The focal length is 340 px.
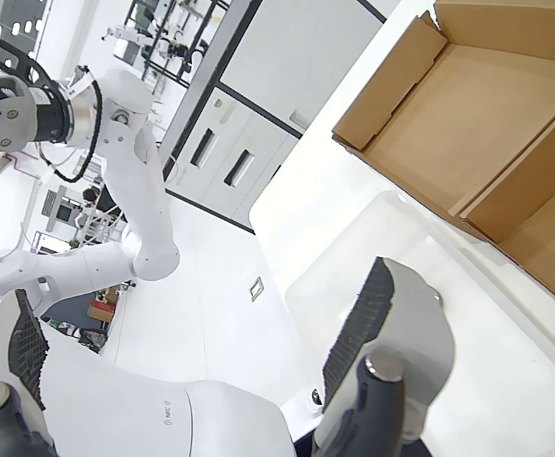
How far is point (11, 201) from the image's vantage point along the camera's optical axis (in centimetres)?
513.5

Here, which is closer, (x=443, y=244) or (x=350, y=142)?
(x=443, y=244)

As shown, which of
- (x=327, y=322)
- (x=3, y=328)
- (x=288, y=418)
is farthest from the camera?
(x=288, y=418)

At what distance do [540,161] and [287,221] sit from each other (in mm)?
494

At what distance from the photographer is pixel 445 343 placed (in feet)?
0.270

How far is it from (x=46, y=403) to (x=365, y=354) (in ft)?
1.387

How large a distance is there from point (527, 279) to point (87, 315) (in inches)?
241.42

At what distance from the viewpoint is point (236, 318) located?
2400 mm

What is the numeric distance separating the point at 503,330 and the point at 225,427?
14.43 inches

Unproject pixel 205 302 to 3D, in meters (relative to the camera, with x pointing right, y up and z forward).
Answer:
(-0.667, -0.669, 2.936)

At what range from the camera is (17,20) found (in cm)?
483.7

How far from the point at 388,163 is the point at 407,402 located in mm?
559

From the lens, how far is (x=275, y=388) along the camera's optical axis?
5.741 feet

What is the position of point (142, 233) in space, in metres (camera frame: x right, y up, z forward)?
(-0.215, -0.007, 0.505)

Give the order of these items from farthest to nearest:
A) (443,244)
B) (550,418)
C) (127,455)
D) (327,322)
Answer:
1. (327,322)
2. (443,244)
3. (127,455)
4. (550,418)

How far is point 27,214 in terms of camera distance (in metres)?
5.141

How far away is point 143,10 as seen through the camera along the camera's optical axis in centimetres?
514.8

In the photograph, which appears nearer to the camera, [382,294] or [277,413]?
[382,294]

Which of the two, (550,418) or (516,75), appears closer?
(550,418)

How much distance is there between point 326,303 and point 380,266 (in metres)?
0.467

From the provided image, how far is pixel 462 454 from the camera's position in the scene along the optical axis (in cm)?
32.9

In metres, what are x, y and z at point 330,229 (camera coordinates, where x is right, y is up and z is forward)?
(0.088, -0.004, 0.656)

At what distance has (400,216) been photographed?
18.35 inches
